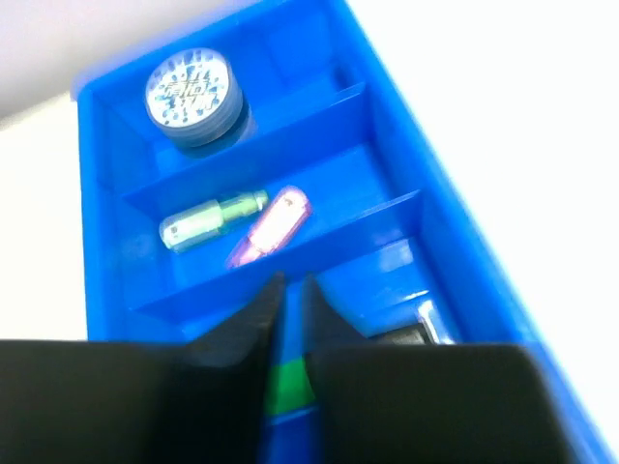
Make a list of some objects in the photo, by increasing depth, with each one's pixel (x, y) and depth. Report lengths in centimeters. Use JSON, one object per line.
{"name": "blue plastic tray", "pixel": [388, 237], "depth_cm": 24.7}
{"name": "round tin", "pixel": [194, 97], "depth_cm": 25.6}
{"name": "pink tube", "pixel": [290, 208], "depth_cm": 27.2}
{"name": "green object", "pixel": [209, 219], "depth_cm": 28.4}

